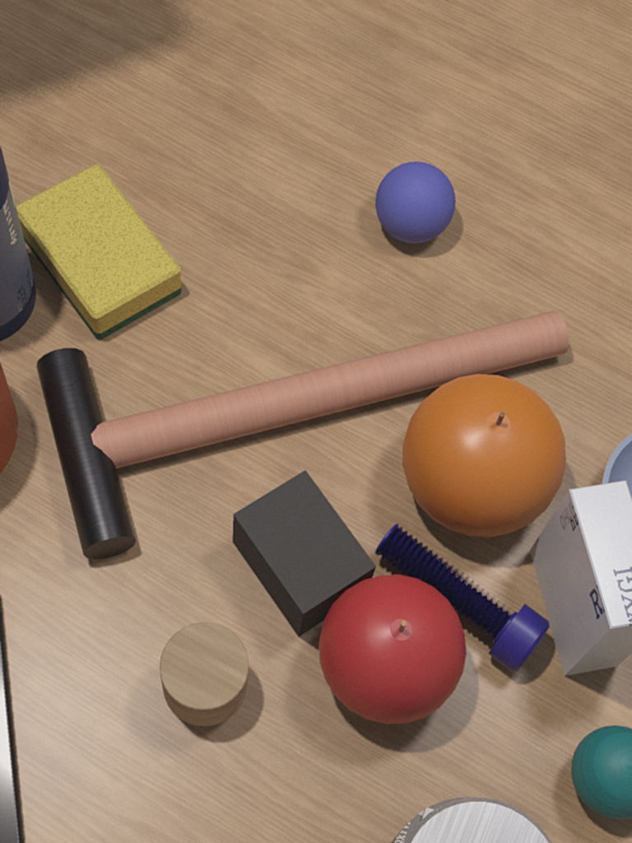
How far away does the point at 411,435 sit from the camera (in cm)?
64.2

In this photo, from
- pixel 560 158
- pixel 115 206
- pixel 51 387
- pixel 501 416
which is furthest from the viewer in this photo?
pixel 560 158

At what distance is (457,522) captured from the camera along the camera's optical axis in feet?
2.080

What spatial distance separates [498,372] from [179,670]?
0.250m

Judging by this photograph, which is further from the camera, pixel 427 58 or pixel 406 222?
pixel 427 58

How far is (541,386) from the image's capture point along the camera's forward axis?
28.24 inches

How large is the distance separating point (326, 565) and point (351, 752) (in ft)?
0.301

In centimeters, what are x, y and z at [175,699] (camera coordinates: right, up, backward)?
(-6.5, -12.8, -59.3)

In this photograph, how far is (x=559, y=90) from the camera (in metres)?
0.808

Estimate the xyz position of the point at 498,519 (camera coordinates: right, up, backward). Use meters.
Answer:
(0.089, -0.048, -0.627)

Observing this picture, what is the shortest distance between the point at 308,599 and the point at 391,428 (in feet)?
0.415

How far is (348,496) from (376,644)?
0.116 meters

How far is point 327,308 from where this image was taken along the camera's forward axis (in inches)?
28.71

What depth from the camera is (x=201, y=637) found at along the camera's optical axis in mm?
605

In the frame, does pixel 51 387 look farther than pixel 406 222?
No

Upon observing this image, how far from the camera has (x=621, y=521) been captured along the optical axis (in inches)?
23.33

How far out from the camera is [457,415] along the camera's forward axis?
0.625 metres
